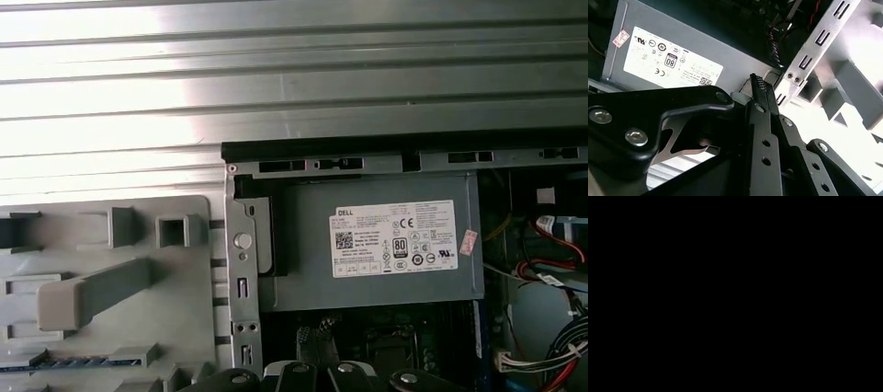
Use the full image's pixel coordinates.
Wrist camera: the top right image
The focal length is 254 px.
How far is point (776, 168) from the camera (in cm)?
8.5
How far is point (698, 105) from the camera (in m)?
0.103
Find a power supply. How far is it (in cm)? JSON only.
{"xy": [683, 51], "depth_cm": 20.8}
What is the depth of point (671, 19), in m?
0.194
